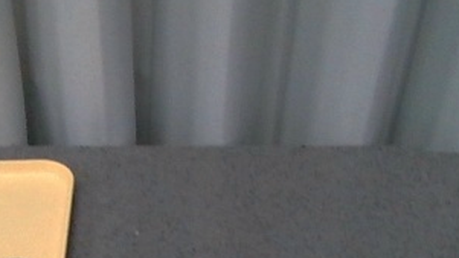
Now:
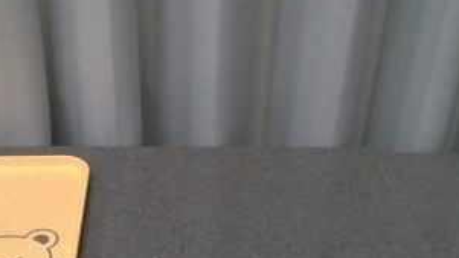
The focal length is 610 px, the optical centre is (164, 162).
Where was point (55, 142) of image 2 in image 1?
[32, 141]
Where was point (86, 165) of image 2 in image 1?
[69, 173]
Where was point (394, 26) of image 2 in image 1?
[438, 2]
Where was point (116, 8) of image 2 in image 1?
out of view
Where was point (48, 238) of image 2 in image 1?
out of view
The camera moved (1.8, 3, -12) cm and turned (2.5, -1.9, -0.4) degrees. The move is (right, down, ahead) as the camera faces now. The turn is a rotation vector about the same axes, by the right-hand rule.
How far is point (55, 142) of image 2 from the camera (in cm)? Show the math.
In image 1: (32, 141)
Lens distortion: small
With the camera's turn undone = (32, 141) rotated by (-2.5, 1.9, 0.4) degrees = (53, 167)
Parallax in y = 167 - 142 = 25 px
Pixels from centre = 167 - 162 = 5 px
Depth = (focal length × move down - pixels from centre × move ahead) / parallax = (610 × 3 - 5 × (-12)) / 25 = (1830 - (-60)) / 25 = 1890 / 25 = 75.6 cm
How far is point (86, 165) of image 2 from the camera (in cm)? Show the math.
In image 1: (69, 173)
Lens distortion: small
With the camera's turn undone = (69, 173) rotated by (-2.5, 1.9, 0.4) degrees = (89, 199)
Parallax in y = 199 - 165 = 34 px
Pixels from centre = 199 - 162 = 37 px
Depth = (focal length × move down - pixels from centre × move ahead) / parallax = (610 × 3 - 37 × (-12)) / 34 = (1830 - (-444)) / 34 = 2274 / 34 = 66.9 cm
